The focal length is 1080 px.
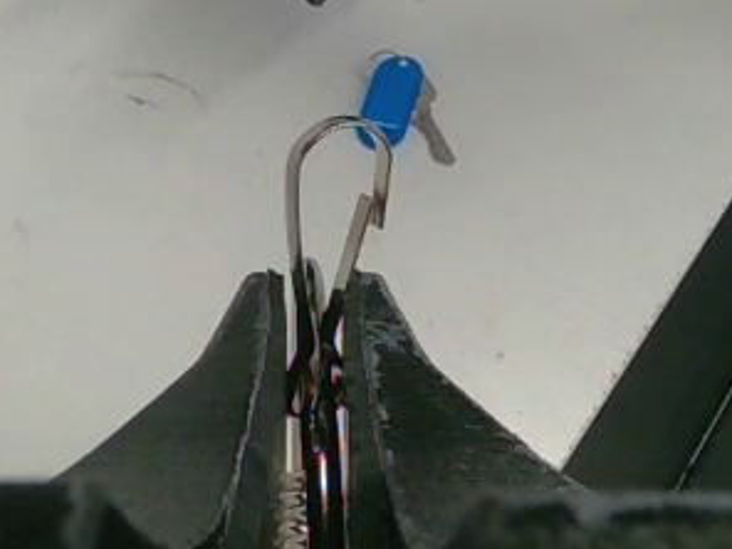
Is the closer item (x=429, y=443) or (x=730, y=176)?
(x=429, y=443)

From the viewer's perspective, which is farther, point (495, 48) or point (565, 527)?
point (495, 48)

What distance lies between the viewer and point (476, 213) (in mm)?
448

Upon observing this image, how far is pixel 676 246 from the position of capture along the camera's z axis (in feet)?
1.463

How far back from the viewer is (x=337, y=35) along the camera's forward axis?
0.490 metres

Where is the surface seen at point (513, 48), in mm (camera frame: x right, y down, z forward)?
(68, -105, 491)

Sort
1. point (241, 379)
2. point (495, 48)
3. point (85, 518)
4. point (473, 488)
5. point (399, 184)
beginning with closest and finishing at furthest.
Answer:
point (85, 518), point (473, 488), point (241, 379), point (399, 184), point (495, 48)

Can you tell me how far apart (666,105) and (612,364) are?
0.433ft

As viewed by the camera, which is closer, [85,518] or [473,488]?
[85,518]

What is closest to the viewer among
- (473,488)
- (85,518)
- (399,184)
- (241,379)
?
(85,518)

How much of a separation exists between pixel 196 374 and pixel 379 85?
377 millimetres

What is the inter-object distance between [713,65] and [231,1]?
0.744ft

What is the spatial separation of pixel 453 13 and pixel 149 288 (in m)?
0.195

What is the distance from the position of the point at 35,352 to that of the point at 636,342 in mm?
231

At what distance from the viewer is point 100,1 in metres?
0.493

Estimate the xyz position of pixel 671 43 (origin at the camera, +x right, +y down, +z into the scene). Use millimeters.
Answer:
(142, -108, 497)

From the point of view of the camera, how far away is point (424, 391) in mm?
101

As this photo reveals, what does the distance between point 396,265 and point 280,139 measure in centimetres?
7.8

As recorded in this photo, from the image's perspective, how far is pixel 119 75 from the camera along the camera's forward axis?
0.474 meters

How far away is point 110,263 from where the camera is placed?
429 mm

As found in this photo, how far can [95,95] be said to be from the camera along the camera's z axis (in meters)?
0.468

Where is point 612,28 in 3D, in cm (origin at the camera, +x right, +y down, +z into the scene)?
(11.6, -11.6, 49.9)

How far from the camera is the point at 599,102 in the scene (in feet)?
1.571
